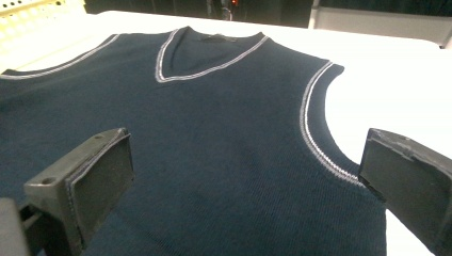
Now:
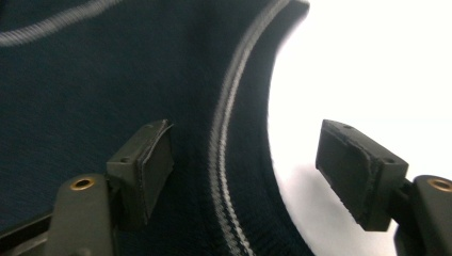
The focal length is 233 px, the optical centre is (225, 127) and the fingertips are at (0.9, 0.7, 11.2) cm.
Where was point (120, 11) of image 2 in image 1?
[238, 67]
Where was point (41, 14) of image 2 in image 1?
[199, 69]
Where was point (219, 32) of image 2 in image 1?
[294, 78]
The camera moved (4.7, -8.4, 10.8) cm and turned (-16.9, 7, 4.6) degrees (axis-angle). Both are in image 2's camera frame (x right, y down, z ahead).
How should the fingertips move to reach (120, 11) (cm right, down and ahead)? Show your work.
In image 1: (238, 67)
Lens distortion: small
With the camera's turn undone = (238, 67) rotated by (16.9, -7, -4.6) degrees = (201, -15)
Shift in x = 201 − 120 = 81 px
Pixels from centre = 201 − 225 = -24 px
Depth = (focal length × move right − pixels from centre × move ahead) ÷ shift = (233 × 4.7 − (-24) × 10.8) ÷ 81 = (1095.1 − (-259.2)) ÷ 81 = 1354.3 ÷ 81 = 16.7 cm
Right of the camera = (x − centre x) × depth ÷ focal length = (120 − 225) × 16.7 ÷ 233 = -7.5 cm
Down from the camera = (y − centre y) × depth ÷ focal length = (11 − 127) × 16.7 ÷ 233 = -8.3 cm
From the fingertips = (right, down, depth) − fingertips = (-7.5, -8.3, 16.7) − (0.9, 0.7, 11.2) = (-8.4, -9.0, 5.5) cm
Would closing now pinch that exact spot? no
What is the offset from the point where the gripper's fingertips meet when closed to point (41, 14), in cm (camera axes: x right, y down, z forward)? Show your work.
In image 1: (199, 69)
Lens distortion: small
With the camera's turn undone = (199, 69) rotated by (16.9, -7, -4.6) degrees = (156, -11)
Shift in x = 156 − 41 = 115 px
Pixels from centre = 156 − 225 = -69 px
Depth = (focal length × move right − pixels from centre × move ahead) ÷ shift = (233 × 4.7 − (-69) × 10.8) ÷ 115 = (1095.1 − (-745.2)) ÷ 115 = 1840.3 ÷ 115 = 16.0 cm
Right of the camera ≈ -12.8 cm
Down from the camera ≈ -7.9 cm
From the fingertips = (right, down, depth) − fingertips = (-12.8, -7.9, 16.0) − (0.9, 0.7, 11.2) = (-13.7, -8.6, 4.8) cm
Would closing now pinch that exact spot? no
